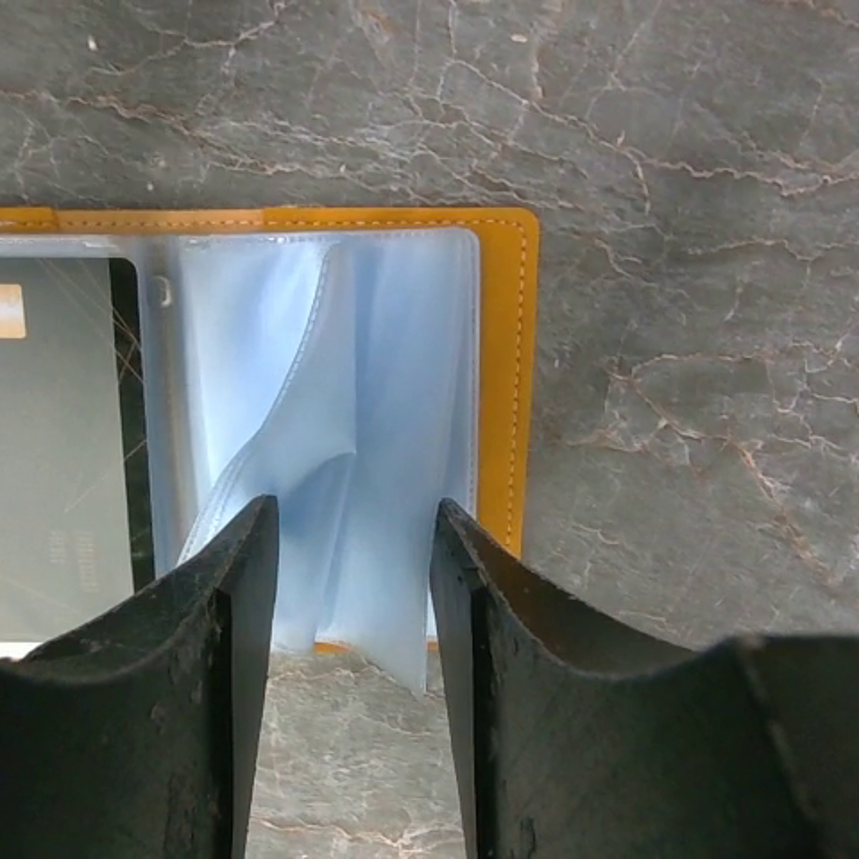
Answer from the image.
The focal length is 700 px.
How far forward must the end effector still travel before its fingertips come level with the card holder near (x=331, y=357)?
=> 26 mm
